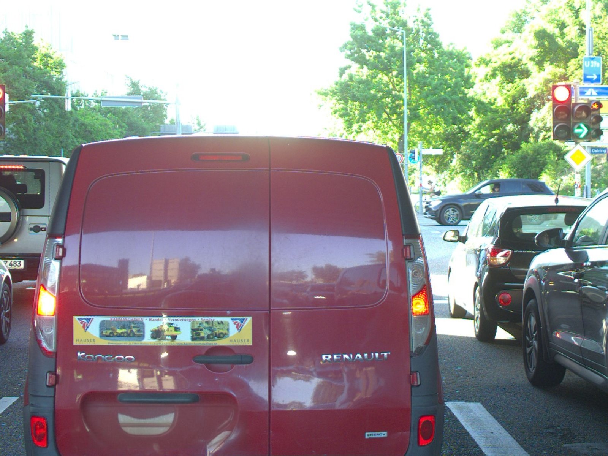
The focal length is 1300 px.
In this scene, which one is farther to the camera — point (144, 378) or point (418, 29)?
point (418, 29)

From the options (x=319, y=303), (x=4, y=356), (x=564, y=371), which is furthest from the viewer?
(x=4, y=356)

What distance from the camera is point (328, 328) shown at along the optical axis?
511 centimetres

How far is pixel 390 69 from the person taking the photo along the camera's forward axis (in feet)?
245

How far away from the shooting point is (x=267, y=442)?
5.07 metres

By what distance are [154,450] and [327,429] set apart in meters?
0.68

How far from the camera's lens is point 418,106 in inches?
2760

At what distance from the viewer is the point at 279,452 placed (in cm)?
507

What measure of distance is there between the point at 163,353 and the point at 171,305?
0.64 ft

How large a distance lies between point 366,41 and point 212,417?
235ft

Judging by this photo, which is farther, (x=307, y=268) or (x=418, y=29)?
(x=418, y=29)

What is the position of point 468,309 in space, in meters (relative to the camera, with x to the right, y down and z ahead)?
(1.94, 0.95, 15.36)

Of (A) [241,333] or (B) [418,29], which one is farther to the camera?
(B) [418,29]

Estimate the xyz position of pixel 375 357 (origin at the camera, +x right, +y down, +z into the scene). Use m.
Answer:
(0.28, 0.50, 5.13)

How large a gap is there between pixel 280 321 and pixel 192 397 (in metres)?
0.45

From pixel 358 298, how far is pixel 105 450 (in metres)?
1.15

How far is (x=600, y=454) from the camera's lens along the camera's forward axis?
7.76 m

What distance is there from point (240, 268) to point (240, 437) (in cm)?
65

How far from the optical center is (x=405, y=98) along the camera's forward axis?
72967 mm

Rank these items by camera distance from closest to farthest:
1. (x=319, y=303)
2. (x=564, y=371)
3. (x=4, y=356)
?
(x=319, y=303) → (x=564, y=371) → (x=4, y=356)

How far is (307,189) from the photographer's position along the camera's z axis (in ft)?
17.0

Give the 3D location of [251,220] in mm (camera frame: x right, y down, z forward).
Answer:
(-205, -30, 5103)

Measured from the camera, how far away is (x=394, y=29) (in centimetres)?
7382
